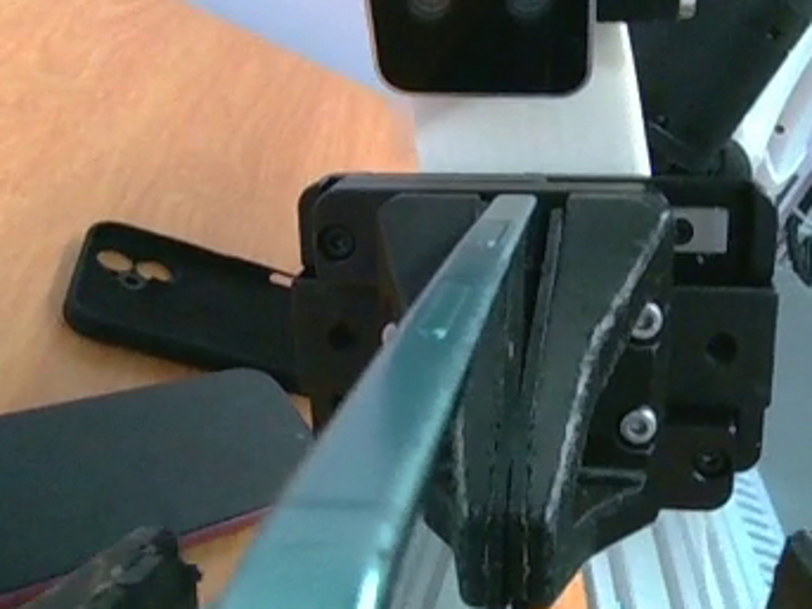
If the gripper swept sideways toward the bottom-cropped phone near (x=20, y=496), which of its sides, right or left, would the gripper reach first, as seen from the camera?
right

Sideways bump of the bottom-cropped phone with the gripper: leading edge is right or left, camera view?
left

